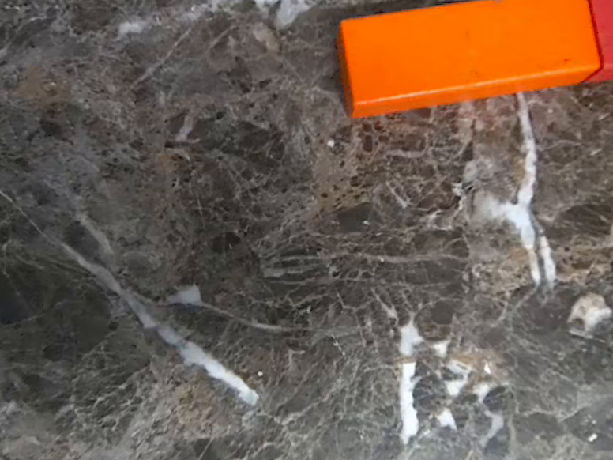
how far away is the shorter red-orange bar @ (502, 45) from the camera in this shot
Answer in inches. 7.3 inches
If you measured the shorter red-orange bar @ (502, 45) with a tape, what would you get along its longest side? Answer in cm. 9.0 centimeters
